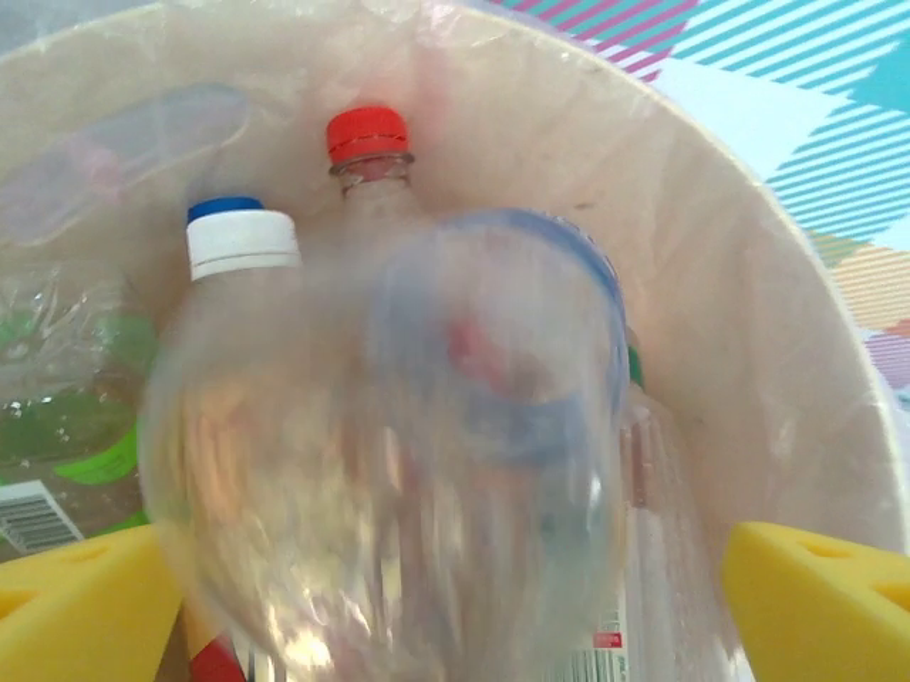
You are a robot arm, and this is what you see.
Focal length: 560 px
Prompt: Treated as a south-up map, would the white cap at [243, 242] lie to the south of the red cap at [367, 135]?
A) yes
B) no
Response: B

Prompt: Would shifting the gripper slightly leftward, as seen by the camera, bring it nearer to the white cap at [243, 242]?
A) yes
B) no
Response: A

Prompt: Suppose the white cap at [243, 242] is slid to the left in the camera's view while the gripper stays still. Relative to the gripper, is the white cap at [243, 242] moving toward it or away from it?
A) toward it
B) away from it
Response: B

